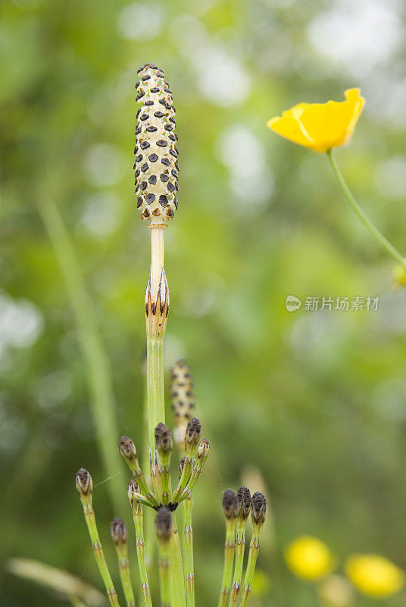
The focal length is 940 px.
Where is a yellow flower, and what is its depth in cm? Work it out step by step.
Location: (320, 122)
Edge pixels: (275, 132), (361, 111)
Span in pixels = sqrt((361 - 275)**2 + (132 - 111)**2) = 89 px
Actual span ~ 2.0 cm
Distance = focal length * actual span / span in pixels = 940 * 2.0 / 89 = 21.1 cm
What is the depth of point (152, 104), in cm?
18.2
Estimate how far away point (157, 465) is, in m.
0.18
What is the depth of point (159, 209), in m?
0.18
